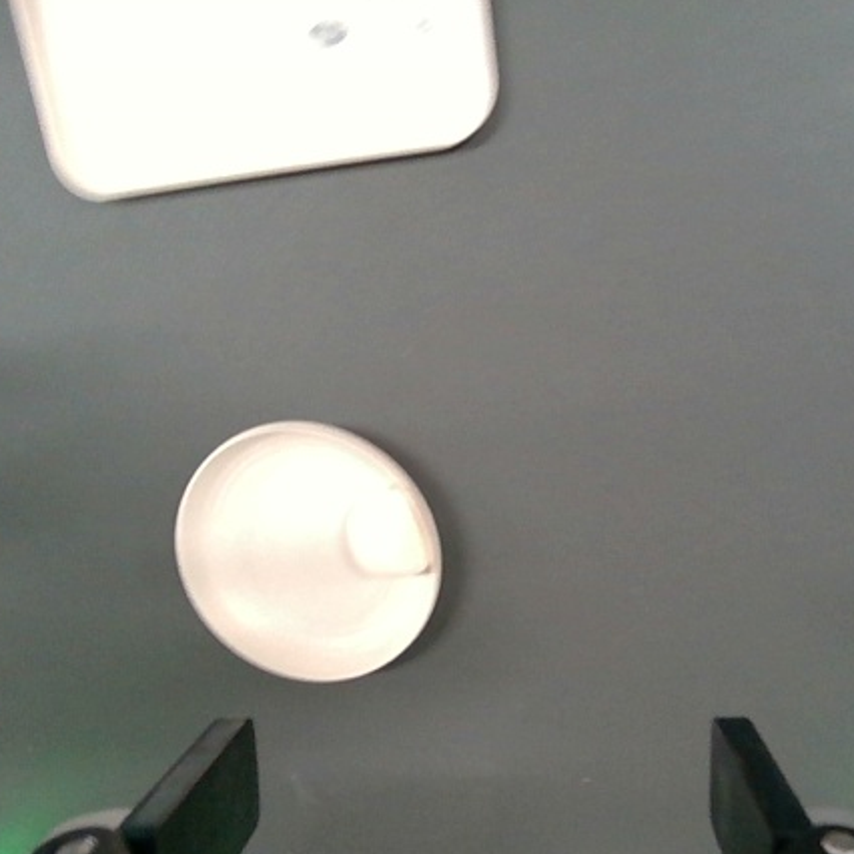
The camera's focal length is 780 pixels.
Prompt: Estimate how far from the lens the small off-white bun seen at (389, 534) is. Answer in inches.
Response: 21.8 inches, roughly.

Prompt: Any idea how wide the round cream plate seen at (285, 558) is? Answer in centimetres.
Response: Maybe 19.6 centimetres.

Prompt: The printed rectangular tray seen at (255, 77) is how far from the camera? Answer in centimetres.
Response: 49.8 centimetres.

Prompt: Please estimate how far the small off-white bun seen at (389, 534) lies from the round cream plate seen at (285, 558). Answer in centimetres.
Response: It's about 8.8 centimetres.

